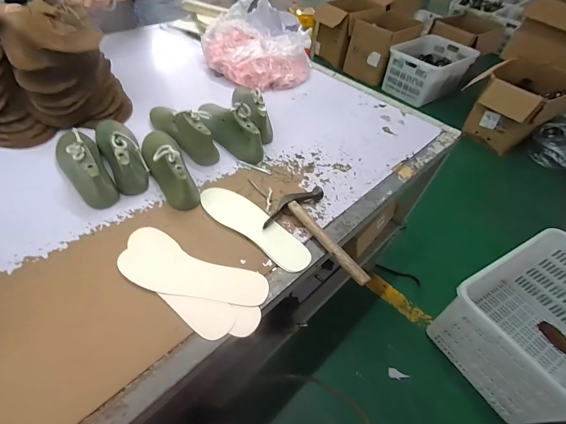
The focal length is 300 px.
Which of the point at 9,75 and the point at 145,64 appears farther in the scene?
the point at 145,64

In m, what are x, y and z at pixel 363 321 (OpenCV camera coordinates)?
(0.324, 0.450, 1.238)

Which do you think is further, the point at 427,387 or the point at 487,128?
the point at 487,128

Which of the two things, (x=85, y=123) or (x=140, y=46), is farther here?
(x=140, y=46)

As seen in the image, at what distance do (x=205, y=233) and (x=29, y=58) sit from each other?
1.756ft

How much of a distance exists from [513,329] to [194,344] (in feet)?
4.601

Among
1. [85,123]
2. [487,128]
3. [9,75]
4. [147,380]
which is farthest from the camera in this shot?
[487,128]

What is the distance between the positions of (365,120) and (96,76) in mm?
722

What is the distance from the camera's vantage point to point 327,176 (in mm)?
725

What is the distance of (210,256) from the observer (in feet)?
1.757

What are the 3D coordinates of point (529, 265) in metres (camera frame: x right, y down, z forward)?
(1.027, 0.232, 1.348)

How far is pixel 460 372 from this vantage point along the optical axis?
114.7 centimetres

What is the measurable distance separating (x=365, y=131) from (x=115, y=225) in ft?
2.237

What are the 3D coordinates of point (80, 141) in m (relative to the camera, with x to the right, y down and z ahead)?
(-0.388, -0.134, 0.553)

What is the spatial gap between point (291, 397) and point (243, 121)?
2.977 feet

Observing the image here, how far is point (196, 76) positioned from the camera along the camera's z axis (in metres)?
0.984

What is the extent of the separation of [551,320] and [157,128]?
166.5cm

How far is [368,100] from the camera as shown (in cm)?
100.5

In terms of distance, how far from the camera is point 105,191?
550mm

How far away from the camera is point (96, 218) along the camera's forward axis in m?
0.553

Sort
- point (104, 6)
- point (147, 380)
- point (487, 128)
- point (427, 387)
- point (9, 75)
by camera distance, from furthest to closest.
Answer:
point (487, 128) > point (427, 387) > point (104, 6) > point (9, 75) > point (147, 380)

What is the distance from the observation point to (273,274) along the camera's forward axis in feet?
1.713

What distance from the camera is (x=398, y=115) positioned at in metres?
0.959
